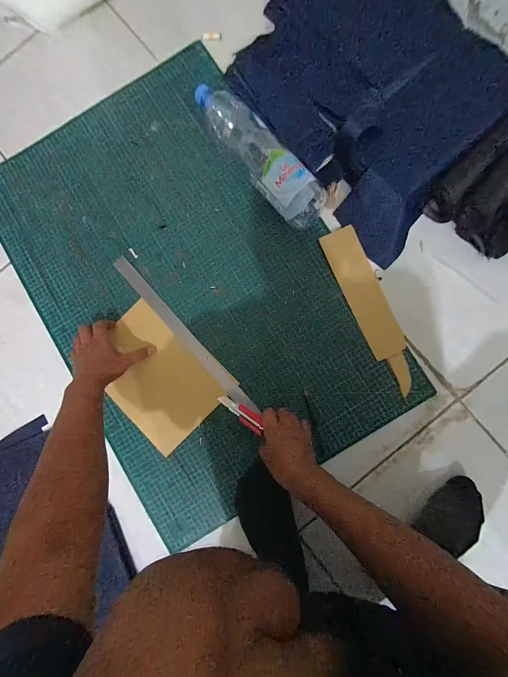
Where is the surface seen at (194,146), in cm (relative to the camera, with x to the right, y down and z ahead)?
(-12.8, -41.2, 54.4)

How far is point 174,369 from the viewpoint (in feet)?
1.687

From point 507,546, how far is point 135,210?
946 millimetres

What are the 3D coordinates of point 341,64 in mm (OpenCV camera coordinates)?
(167, -525, 487)

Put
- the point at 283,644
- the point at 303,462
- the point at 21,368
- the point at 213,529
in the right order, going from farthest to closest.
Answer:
1. the point at 21,368
2. the point at 213,529
3. the point at 303,462
4. the point at 283,644

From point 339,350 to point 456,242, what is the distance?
328 mm

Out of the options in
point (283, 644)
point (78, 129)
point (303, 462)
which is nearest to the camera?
point (283, 644)

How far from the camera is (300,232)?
510mm

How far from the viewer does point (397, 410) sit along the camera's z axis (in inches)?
19.06

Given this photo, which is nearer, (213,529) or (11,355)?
(213,529)

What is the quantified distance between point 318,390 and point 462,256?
402 mm

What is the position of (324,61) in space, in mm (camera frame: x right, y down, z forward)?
(136, -531, 486)

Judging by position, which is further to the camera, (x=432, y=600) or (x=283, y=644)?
(x=432, y=600)

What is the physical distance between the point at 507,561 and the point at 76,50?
1334 millimetres

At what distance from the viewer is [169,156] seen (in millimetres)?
546

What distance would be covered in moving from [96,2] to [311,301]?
0.846m

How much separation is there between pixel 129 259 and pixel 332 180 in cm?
45.2

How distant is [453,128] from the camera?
0.470 metres

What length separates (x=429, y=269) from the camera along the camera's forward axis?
0.505m

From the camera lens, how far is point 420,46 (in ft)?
1.616

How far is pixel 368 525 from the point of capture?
0.324 m

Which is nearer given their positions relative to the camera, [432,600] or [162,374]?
[432,600]

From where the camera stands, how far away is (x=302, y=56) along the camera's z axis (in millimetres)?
495
